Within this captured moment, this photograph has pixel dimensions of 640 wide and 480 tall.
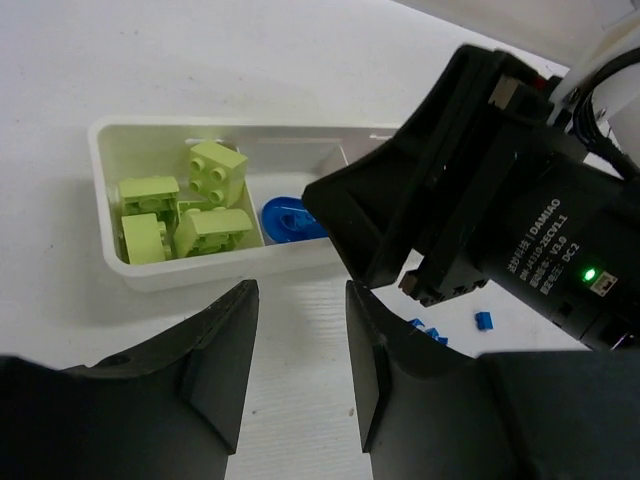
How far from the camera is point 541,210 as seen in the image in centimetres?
13.4

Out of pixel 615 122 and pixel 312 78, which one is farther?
pixel 615 122

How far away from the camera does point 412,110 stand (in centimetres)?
43.8

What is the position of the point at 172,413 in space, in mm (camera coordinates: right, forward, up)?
(-24, 63, -27)

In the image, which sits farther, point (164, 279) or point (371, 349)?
point (164, 279)

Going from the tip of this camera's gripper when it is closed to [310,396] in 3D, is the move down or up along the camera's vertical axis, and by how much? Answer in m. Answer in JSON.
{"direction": "down", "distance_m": 0.087}

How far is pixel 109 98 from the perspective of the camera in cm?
29.1

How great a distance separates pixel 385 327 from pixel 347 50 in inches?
16.20

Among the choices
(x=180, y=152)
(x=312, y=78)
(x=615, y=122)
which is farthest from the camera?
(x=615, y=122)

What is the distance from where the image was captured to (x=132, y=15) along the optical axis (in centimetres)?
33.0

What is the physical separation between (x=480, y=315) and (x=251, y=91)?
0.289 metres

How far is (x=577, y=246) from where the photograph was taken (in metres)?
0.126

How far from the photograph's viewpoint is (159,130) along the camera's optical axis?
23.5 centimetres

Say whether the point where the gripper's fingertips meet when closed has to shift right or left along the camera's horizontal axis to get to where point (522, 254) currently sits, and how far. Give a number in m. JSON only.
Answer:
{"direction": "right", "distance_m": 0.077}

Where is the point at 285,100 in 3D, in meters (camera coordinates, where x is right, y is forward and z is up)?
(-0.035, 0.364, 0.136)

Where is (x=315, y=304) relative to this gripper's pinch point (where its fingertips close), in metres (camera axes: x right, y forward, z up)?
(0.001, 0.146, -0.028)

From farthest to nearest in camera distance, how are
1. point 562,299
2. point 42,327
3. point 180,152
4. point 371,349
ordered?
1. point 180,152
2. point 42,327
3. point 562,299
4. point 371,349

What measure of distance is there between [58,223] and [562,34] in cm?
76.7

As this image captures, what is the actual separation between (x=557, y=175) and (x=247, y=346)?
12.3 cm

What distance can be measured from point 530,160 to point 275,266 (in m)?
0.164

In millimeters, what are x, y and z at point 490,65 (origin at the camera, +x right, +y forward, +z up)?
(54, 126, 58)

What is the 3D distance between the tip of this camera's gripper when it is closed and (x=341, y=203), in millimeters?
60

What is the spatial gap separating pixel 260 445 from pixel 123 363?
0.200 meters

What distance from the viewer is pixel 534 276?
5.35 inches

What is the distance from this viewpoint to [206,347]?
8.3 cm

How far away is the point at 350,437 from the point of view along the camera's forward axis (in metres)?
0.268

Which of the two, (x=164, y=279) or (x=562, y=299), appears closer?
(x=562, y=299)
